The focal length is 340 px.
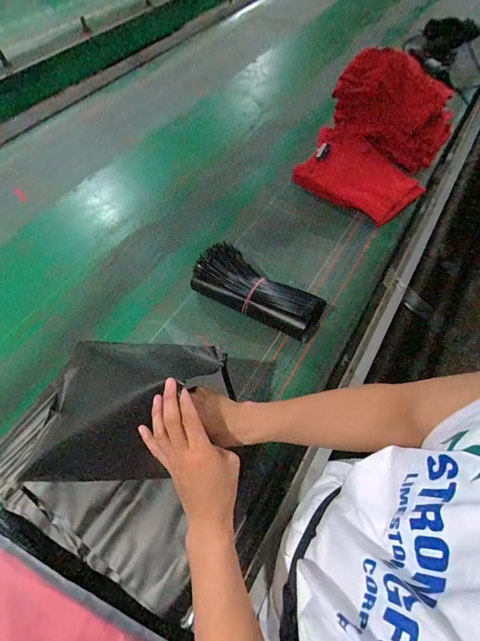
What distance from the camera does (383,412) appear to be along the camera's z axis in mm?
412

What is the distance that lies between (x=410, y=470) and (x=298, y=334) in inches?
14.51

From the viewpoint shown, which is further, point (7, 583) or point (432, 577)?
point (7, 583)

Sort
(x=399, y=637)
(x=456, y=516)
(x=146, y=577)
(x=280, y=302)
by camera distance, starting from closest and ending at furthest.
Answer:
(x=399, y=637), (x=456, y=516), (x=146, y=577), (x=280, y=302)

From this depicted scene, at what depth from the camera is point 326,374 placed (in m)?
0.68

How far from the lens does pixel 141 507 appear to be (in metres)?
0.53

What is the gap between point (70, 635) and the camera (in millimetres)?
406

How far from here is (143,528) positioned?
1.678 ft

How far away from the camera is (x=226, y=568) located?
35.6 cm

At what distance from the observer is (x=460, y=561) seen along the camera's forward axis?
22.8 cm

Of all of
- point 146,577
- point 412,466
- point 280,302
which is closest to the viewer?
point 412,466

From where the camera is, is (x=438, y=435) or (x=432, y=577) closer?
(x=432, y=577)

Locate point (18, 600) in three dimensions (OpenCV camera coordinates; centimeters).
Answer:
(-27.4, 34.7, 42.2)

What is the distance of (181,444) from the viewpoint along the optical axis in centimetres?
38.5

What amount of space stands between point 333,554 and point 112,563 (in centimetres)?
33.0

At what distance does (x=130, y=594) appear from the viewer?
47.5 centimetres

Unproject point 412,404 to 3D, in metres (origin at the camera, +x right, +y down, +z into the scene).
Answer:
(0.201, 0.097, 0.396)

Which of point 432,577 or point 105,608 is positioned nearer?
point 432,577

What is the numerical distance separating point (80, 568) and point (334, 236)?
78.6 cm

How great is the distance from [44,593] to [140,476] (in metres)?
0.17

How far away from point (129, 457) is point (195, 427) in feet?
0.50

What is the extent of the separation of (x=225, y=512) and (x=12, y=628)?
29.7 cm

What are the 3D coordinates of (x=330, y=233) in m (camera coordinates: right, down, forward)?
(0.215, -0.208, 0.810)
